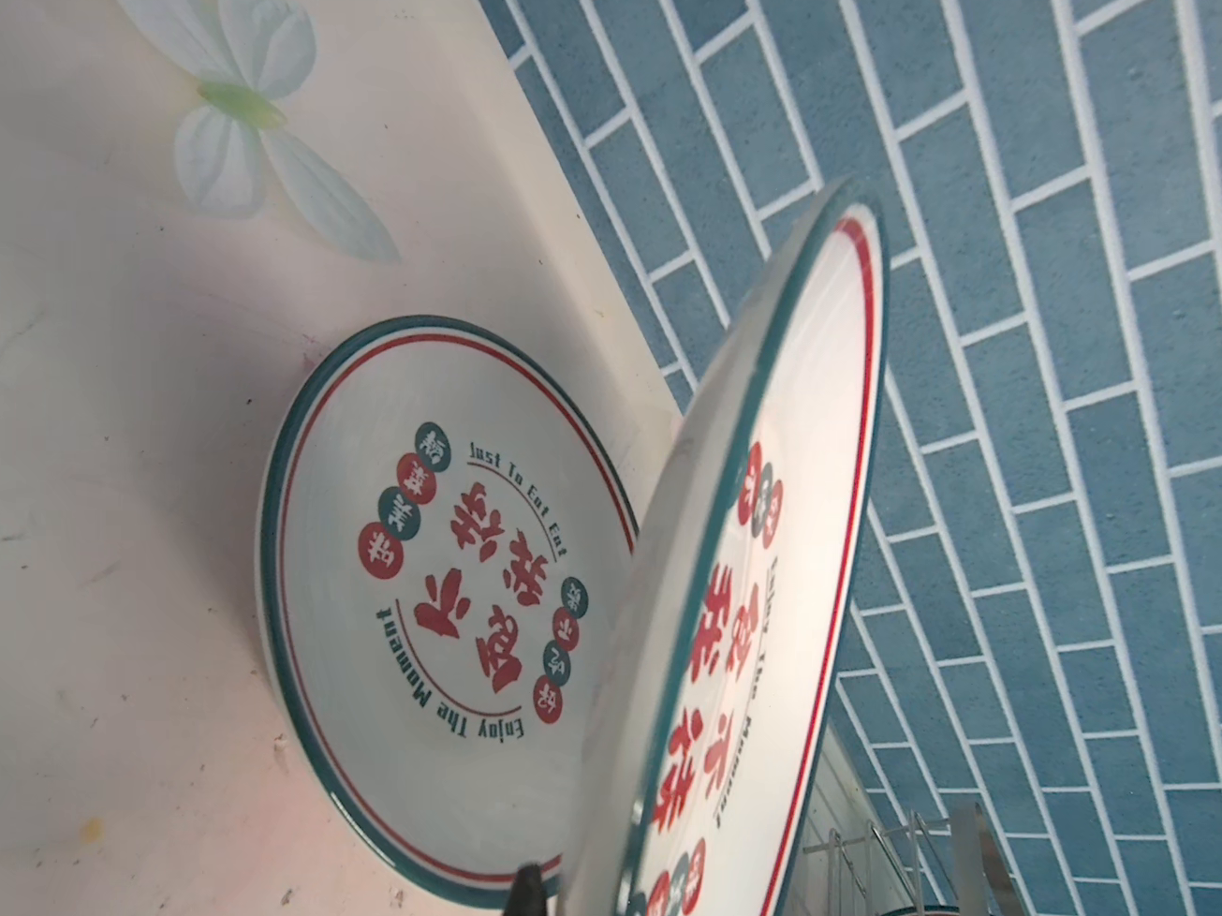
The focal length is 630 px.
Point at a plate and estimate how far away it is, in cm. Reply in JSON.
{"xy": [445, 506], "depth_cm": 24.4}
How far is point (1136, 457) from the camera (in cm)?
39.7
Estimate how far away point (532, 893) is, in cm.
7.8
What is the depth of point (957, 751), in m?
0.574
